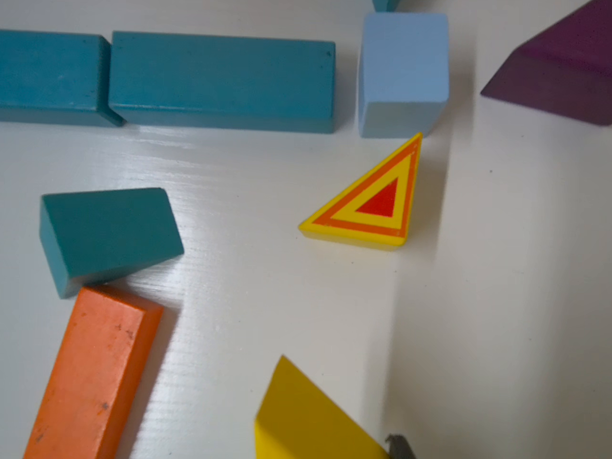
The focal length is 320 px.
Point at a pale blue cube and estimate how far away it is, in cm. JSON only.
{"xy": [405, 38], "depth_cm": 11.8}
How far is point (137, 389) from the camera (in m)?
0.142
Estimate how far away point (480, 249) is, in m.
0.142
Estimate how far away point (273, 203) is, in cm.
14.1
